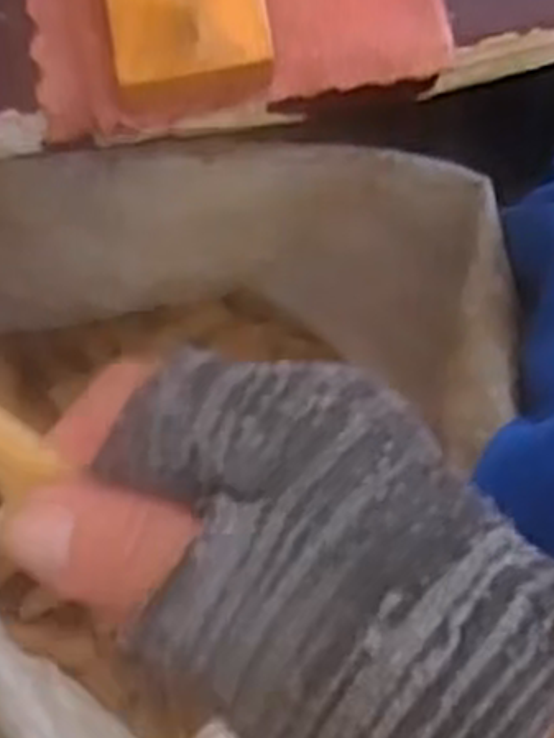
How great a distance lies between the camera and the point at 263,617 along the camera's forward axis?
0.211 m

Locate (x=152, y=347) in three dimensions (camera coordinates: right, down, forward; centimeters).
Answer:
(-6.1, -1.0, 64.4)

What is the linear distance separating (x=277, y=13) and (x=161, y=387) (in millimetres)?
210

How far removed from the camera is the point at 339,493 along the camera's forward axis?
220mm

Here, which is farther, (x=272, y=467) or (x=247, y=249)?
(x=247, y=249)

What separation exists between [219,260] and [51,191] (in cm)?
8.1

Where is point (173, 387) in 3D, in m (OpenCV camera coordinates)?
(-0.018, 0.003, 0.234)

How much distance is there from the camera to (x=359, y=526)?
0.218 metres

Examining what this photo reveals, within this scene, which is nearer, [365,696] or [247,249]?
[365,696]

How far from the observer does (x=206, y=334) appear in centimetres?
63.3

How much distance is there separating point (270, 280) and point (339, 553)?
0.395m

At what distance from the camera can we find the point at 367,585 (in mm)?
212

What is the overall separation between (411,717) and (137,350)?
0.450 m

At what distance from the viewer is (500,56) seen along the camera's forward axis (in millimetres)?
420

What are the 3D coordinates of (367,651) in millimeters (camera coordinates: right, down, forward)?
(15, 45, 208)

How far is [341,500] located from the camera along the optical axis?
8.66 inches

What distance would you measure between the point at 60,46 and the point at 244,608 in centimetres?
25.2

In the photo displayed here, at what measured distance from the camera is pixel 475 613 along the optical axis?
0.214 meters

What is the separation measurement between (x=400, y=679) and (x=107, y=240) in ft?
1.162

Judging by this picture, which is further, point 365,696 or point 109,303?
point 109,303

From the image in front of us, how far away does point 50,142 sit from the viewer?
0.419 m
